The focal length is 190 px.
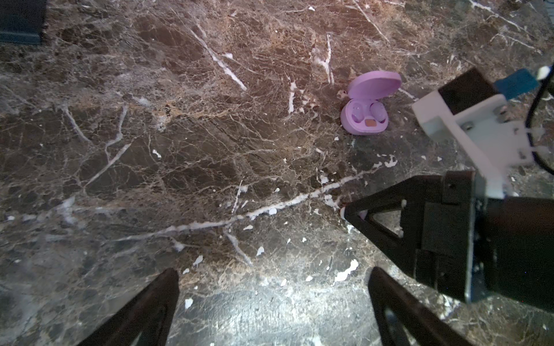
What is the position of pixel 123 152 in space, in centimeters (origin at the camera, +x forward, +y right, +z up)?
(17.1, -13.0, 1.2)

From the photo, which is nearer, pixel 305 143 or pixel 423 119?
pixel 423 119

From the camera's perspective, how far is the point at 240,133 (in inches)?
7.96

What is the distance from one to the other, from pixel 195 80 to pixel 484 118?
243mm

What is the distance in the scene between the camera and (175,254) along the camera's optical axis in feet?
0.540

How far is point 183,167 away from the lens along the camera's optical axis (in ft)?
0.594

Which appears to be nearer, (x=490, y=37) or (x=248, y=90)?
(x=248, y=90)

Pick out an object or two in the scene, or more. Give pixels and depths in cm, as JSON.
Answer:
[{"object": "lilac charging case", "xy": [364, 117], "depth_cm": 22.7}]

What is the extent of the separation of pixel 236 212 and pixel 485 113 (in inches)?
7.93

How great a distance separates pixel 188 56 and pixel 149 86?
0.050 meters

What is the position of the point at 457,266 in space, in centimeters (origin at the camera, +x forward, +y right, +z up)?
(10.2, 9.8, -4.9)

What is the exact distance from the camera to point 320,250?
198 millimetres

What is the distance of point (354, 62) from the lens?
26.6 cm

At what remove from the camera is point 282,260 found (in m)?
0.186

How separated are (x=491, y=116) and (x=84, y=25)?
1.137 feet

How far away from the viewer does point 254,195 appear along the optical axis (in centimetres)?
19.3

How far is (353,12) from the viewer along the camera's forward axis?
0.941 ft
